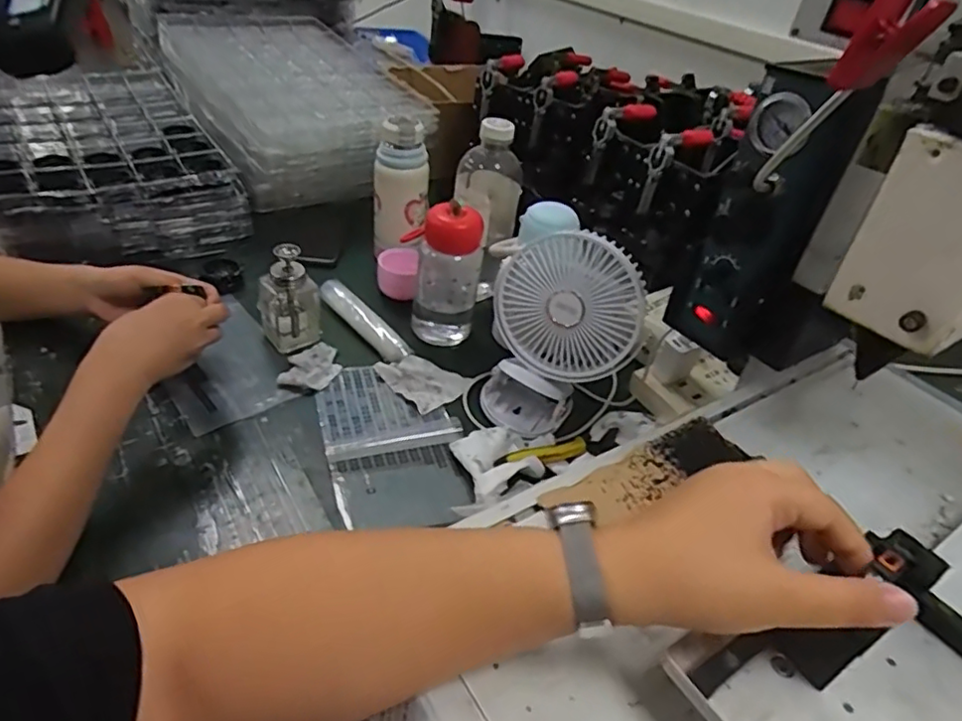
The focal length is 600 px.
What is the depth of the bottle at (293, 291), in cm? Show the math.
Edge pixels: (277, 244), (299, 350)
Actual size ≈ 12.4 cm
Apparent size = sqrt((299 - 277)^2 + (350 - 244)^2) = 108 px
Distance = focal length * actual size / apparent size = 600 * 12.4 / 108 = 68.9 cm
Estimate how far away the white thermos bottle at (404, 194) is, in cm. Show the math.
Edge pixels: (400, 116), (396, 246)
Actual size ≈ 17.6 cm
Apparent size = sqrt((400 - 396)^2 + (246 - 116)^2) = 130 px
Distance = focal length * actual size / apparent size = 600 * 17.6 / 130 = 81.2 cm
